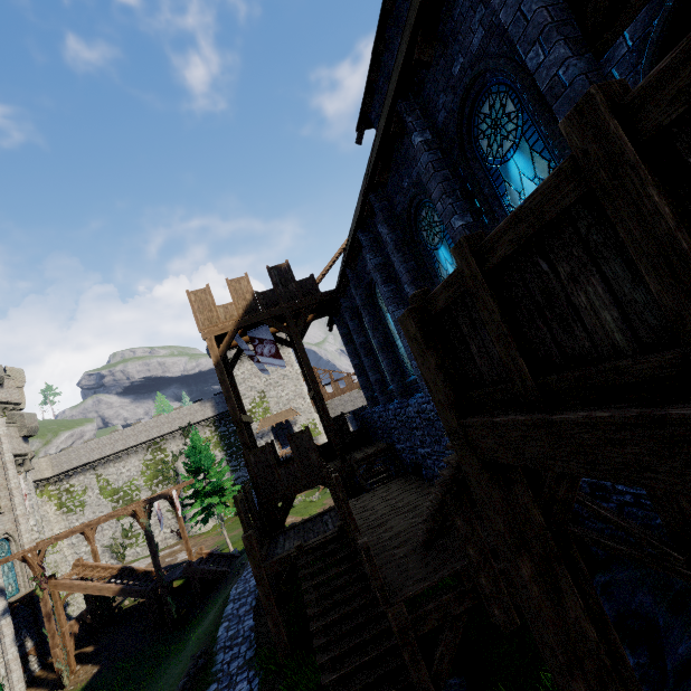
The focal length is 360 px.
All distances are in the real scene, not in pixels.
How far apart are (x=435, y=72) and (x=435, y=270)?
410 cm

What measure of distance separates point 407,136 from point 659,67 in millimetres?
7239

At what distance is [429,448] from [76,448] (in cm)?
5313

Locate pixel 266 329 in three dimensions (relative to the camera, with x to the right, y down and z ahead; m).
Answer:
(-3.99, -0.80, 18.16)

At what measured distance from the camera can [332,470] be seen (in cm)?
852

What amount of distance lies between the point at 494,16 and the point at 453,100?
1379 millimetres

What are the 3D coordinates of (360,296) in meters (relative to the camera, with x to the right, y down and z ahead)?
(0.62, -1.99, 14.79)

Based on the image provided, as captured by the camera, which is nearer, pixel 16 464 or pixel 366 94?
pixel 366 94

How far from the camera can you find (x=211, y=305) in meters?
17.1

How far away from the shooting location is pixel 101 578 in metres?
26.5

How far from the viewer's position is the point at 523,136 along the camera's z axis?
5377 mm

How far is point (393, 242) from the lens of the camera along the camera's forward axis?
9912mm

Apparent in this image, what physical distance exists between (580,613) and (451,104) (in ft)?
24.5

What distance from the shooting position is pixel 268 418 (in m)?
48.8

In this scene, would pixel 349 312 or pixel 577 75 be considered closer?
pixel 577 75

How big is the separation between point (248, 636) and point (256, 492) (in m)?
4.87

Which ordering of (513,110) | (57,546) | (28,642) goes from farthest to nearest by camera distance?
(57,546)
(28,642)
(513,110)

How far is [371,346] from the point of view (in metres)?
16.9

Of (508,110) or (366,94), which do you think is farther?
(366,94)

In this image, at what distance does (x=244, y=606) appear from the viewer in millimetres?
14867

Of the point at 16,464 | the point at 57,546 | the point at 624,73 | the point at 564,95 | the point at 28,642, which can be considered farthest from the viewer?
the point at 57,546

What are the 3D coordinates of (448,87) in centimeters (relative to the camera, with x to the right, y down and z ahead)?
(186, -463, 640)

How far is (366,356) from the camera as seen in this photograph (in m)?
17.4
